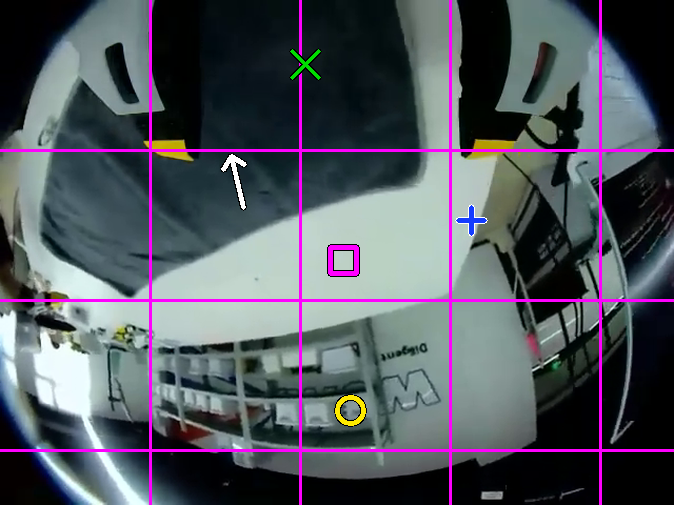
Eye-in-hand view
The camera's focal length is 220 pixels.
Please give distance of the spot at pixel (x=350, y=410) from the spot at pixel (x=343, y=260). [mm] About 2362 mm.
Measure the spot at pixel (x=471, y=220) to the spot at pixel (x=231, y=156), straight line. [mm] About 427 mm.
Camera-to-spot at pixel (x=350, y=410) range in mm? About 2039 mm.
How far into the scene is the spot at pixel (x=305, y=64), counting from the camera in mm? About 134 mm.
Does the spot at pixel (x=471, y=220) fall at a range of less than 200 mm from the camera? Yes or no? No.
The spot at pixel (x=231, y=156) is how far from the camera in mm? About 201 mm.
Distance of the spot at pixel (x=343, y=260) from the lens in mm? About 450 mm.
